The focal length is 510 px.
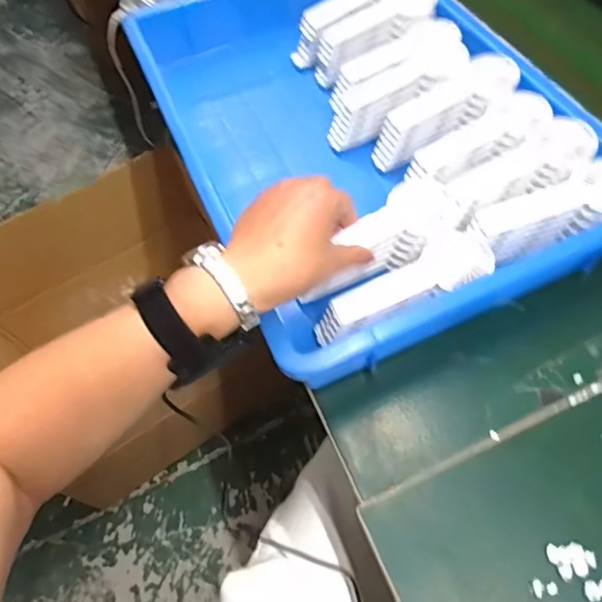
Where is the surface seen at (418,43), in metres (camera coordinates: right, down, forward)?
(0.137, -0.298, 0.581)

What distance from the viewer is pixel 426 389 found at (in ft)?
1.442

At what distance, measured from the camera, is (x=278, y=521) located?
527 mm

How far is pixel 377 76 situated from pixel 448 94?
9.3cm

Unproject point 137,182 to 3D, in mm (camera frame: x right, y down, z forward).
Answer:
(-354, -259, 1142)

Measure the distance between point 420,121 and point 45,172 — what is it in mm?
1688

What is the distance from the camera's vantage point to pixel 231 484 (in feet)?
3.758

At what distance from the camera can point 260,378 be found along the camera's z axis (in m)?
1.203

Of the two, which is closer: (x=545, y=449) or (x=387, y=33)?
(x=545, y=449)

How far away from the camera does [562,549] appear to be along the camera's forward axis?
35.1 centimetres

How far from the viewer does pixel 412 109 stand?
0.531 m

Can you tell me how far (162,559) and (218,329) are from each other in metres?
0.950

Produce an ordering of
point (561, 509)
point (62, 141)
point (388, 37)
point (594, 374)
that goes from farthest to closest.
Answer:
point (62, 141) → point (388, 37) → point (594, 374) → point (561, 509)

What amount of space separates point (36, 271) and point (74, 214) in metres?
0.153

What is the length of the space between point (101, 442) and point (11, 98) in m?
2.310

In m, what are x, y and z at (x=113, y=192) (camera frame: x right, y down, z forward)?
(-0.432, -0.253, 1.216)

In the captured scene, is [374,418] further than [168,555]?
No

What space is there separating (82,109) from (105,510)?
1519 mm

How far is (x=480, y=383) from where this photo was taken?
42.7 cm

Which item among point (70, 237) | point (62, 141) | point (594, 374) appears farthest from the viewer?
point (62, 141)

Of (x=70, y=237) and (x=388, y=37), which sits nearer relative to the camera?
(x=388, y=37)

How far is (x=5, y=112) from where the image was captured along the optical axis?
2156 mm

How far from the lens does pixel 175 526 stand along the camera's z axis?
3.691 feet
